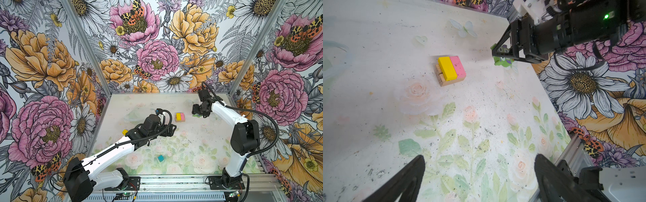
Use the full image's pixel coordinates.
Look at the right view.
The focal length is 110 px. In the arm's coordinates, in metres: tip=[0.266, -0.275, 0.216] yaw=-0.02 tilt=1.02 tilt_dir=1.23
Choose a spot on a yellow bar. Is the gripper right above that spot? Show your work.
Yellow bar: pixel (447, 68)
Where the gripper would land: (436, 161)
Gap right in the picture ~ -0.017 m (measured in the arm's xy plane; from this camera angle, the point appears right of the landing spot)
Gap up in the picture ~ 0.205 m
Picture right, in the arm's axes = (cos(yaw), sin(yaw)) = (cos(-0.02), sin(-0.02)) = (1.000, -0.020)
Picture up, in the arm's axes = (-sin(yaw), cos(yaw)) = (0.020, 1.000)
Move = gap right * picture right + gap up * picture up = -0.017 * (1.000, -0.020) + 0.205 * (0.020, 1.000) = (-0.013, 0.205) m
Target = tip + move = (0.266, -0.275) + (-0.013, 0.205) = (0.253, -0.070) m
Length of the move = sqrt((-0.013)**2 + 0.205**2) = 0.205 m
Lined up (within 0.02 m)? 0.205 >= 0.02, so no
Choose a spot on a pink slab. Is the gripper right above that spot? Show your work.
Pink slab: pixel (458, 66)
Where the gripper would land: (436, 161)
Gap right in the picture ~ 0.013 m
Gap up in the picture ~ 0.221 m
Picture right, in the arm's axes = (cos(yaw), sin(yaw)) = (cos(-0.02), sin(-0.02)) = (1.000, -0.020)
Picture up, in the arm's axes = (-sin(yaw), cos(yaw)) = (0.020, 1.000)
Move = gap right * picture right + gap up * picture up = 0.013 * (1.000, -0.020) + 0.221 * (0.020, 1.000) = (0.017, 0.221) m
Target = tip + move = (0.266, -0.275) + (0.017, 0.221) = (0.283, -0.054) m
Length of the move = sqrt(0.017**2 + 0.221**2) = 0.222 m
Lined up (within 0.02 m)? 0.222 >= 0.02, so no
